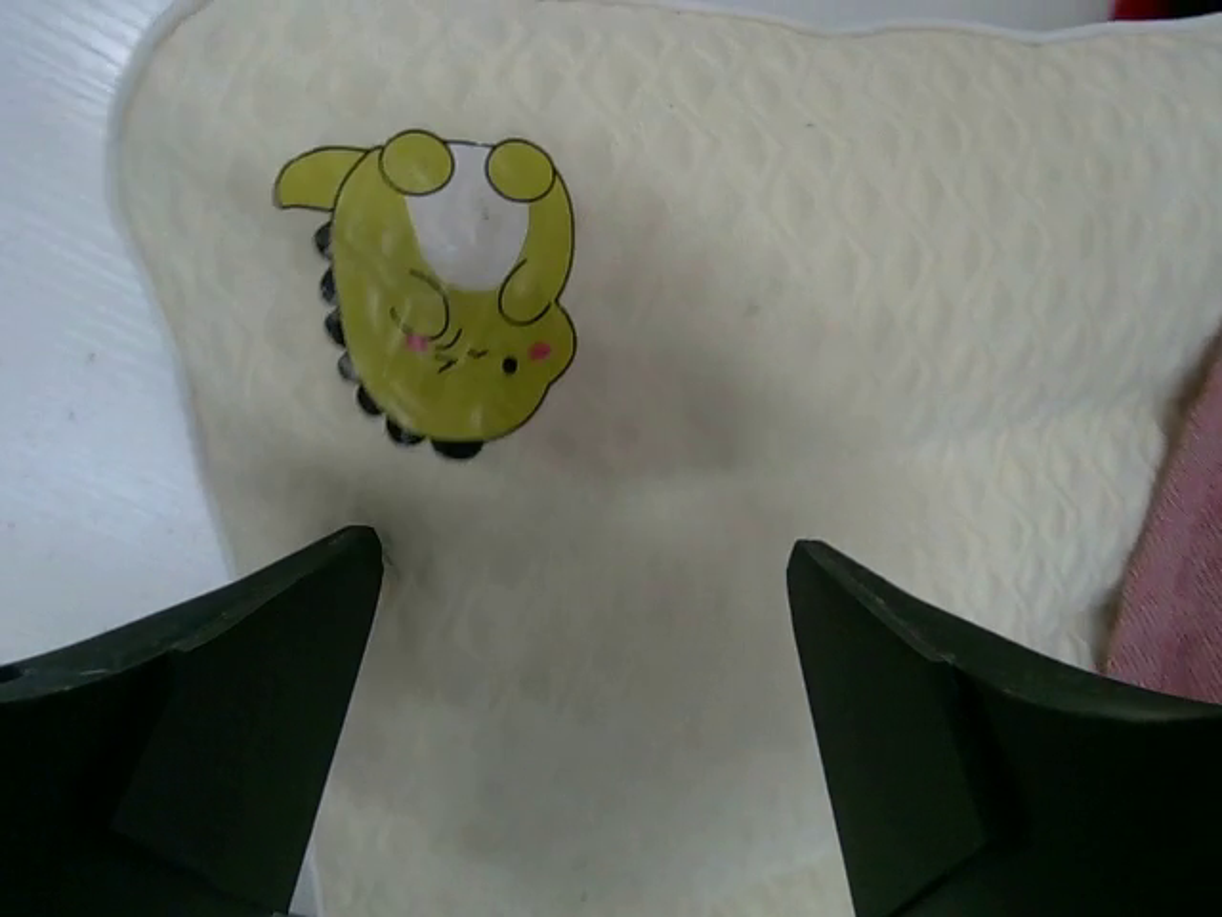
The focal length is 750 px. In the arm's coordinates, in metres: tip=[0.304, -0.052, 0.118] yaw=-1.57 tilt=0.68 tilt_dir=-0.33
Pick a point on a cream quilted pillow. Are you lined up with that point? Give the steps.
Cream quilted pillow: pixel (888, 295)
Going straight down, the gripper lands at: (565, 524)
Error right in the image ≈ 0.072 m
Error up in the image ≈ 0.049 m
Image right, in the arm's axes = (cos(yaw), sin(yaw)) = (cos(-1.57), sin(-1.57)) = (0.001, -1.000)
Image up, in the arm's axes = (-sin(yaw), cos(yaw)) = (1.000, 0.001)
Move = error right * image right + error up * image up = 0.072 * (0.001, -1.000) + 0.049 * (1.000, 0.001) = (0.049, -0.072) m
Target = tip + move = (0.304, -0.052) + (0.049, -0.072) = (0.353, -0.124) m
Distance to move = sqrt(0.049^2 + (-0.072)^2) = 0.087 m
Lined up (within 0.02 m)? 0.087 >= 0.02, so no
